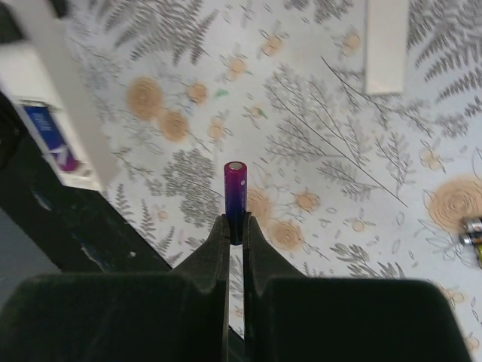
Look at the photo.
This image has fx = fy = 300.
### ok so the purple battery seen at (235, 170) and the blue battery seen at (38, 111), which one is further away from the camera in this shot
blue battery

